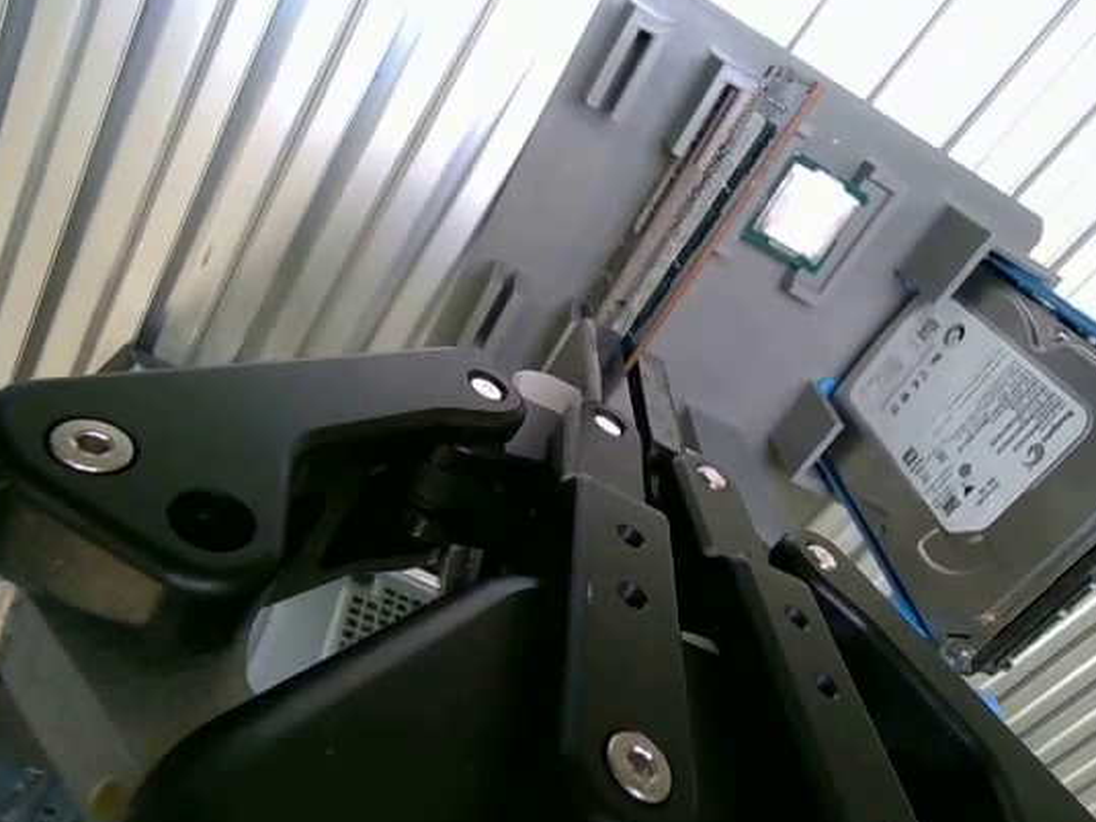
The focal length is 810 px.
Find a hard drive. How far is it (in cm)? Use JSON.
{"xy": [996, 460], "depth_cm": 26.8}
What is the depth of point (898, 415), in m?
0.318
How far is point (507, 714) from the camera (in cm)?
7.1
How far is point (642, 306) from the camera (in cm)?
15.9
